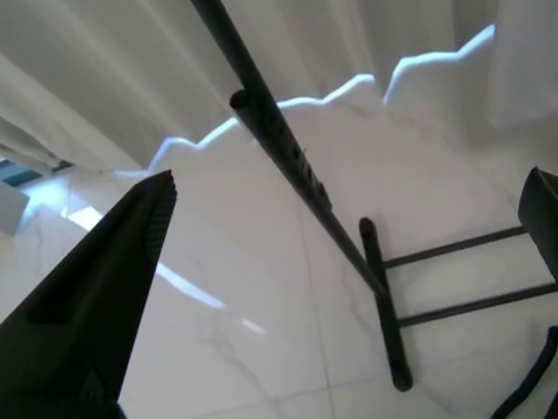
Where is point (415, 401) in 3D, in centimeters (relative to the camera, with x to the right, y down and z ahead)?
(29.3, 41.0, 94.8)

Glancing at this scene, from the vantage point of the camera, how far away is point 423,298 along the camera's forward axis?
1.03 metres

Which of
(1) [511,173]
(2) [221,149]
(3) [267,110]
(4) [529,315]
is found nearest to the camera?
(3) [267,110]

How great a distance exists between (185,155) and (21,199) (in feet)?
2.14

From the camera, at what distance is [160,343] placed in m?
1.24

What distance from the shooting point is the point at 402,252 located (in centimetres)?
109.4

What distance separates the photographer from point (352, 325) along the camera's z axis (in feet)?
3.50

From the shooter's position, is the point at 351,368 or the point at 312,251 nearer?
the point at 351,368

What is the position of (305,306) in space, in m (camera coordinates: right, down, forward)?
(0.070, 0.243, 1.130)

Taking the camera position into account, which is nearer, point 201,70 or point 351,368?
point 351,368

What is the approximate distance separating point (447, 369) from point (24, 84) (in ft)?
4.05

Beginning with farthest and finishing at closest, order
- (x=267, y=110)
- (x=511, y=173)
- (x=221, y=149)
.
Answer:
(x=221, y=149)
(x=511, y=173)
(x=267, y=110)

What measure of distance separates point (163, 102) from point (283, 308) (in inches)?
26.96

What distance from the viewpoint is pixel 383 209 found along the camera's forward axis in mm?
1164

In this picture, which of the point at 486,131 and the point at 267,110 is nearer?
the point at 267,110

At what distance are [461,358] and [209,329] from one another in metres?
0.62

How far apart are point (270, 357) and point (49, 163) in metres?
1.02

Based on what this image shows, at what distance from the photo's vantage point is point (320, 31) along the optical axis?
119.3 centimetres

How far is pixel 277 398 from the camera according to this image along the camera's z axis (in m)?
1.06

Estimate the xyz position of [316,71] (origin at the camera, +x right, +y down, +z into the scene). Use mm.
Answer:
(113, -400, 1293)

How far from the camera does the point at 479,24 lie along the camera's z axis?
119.8cm

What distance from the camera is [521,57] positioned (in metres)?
0.63

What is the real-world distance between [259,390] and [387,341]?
1.082 feet
